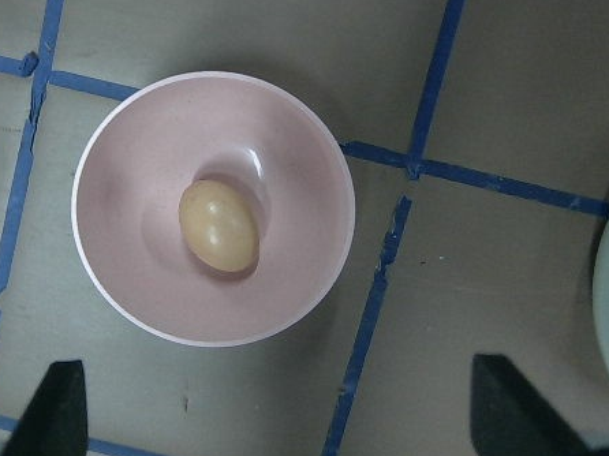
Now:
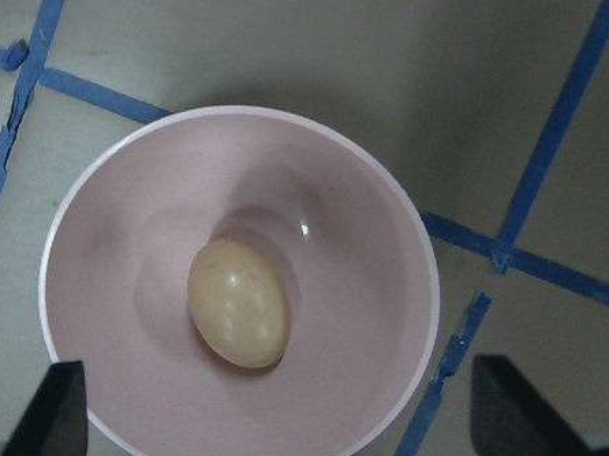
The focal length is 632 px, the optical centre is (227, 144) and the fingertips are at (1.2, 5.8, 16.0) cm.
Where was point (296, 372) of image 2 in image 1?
[263, 284]
